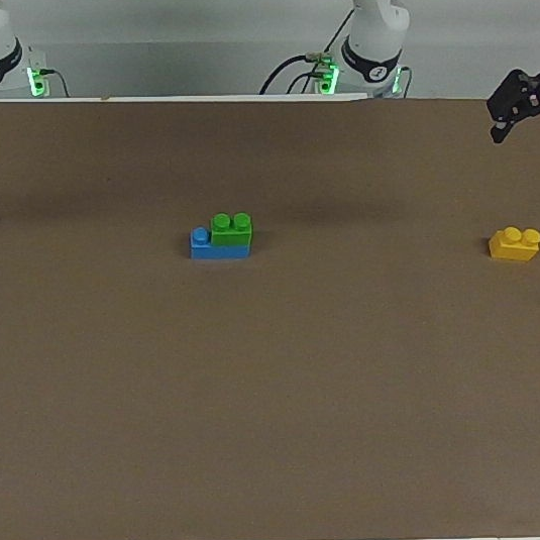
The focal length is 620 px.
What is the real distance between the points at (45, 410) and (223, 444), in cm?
25.4
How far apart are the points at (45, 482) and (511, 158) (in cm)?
98.6
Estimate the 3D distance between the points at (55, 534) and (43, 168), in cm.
61.4
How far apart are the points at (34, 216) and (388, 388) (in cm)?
63.4
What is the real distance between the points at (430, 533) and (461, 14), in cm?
157.9
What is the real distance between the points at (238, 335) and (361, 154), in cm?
44.8
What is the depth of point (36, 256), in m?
1.023
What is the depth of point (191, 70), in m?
2.011
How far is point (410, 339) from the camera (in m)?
0.948
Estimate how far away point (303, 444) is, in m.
0.857
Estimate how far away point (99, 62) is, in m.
1.954
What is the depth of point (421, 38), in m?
1.946
